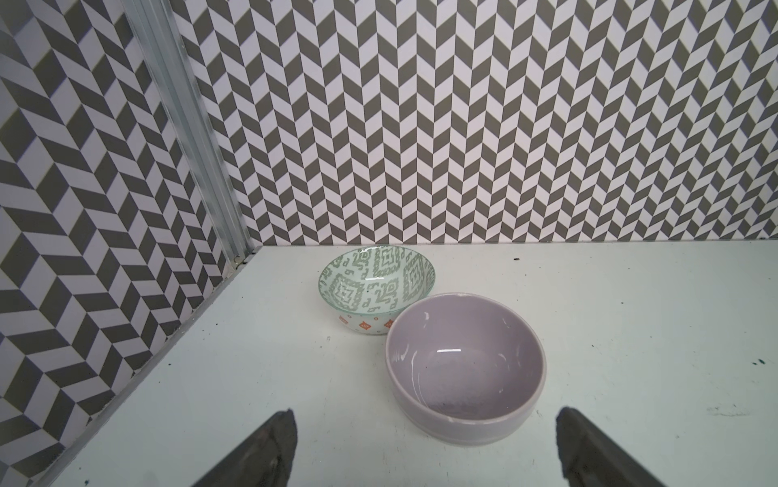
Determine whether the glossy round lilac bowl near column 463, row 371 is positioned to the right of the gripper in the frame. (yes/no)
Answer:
yes
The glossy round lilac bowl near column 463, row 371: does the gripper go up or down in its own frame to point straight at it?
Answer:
down
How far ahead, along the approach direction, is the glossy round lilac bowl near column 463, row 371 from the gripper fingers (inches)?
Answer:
4.7 inches
